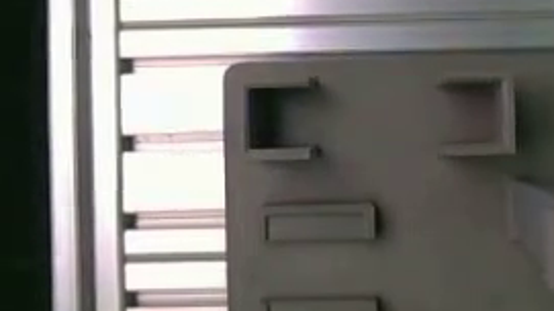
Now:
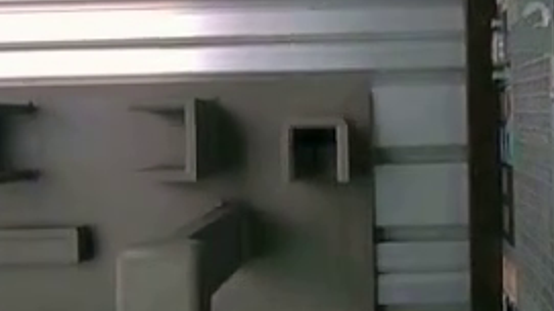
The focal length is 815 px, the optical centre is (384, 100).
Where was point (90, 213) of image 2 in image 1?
[378, 189]
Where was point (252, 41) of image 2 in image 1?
[534, 17]
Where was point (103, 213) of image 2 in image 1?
[390, 189]
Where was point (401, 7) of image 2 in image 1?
out of view
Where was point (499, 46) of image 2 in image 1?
out of view
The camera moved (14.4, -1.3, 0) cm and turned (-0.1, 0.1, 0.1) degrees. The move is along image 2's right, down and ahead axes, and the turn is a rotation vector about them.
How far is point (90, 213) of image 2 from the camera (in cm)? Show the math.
Same point in image 1: (378, 189)
Lens distortion: small
Corrected for the turn = (378, 189) rotated by (0.1, -0.1, -0.1) degrees = (377, 188)
Disparity in x = 377 - 90 = 287 px
Pixels from centre = 377 - 384 = -7 px
Depth = (focal length * move right - pixels from centre * move ahead) / disparity = (815 * 14.4 - (-7) * 0) / 287 = (11736 - 0) / 287 = 11736 / 287 = 40.9 cm
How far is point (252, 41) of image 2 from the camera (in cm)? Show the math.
Same point in image 1: (534, 17)
Lens distortion: small
Corrected for the turn = (534, 17) rotated by (0.1, -0.1, -0.1) degrees = (532, 15)
Disparity in x = 532 - 252 = 280 px
Pixels from centre = 532 - 384 = 148 px
Depth = (focal length * move right - pixels from centre * move ahead) / disparity = (815 * 14.4 - 148 * 0) / 280 = (11736 - 0) / 280 = 11736 / 280 = 41.9 cm
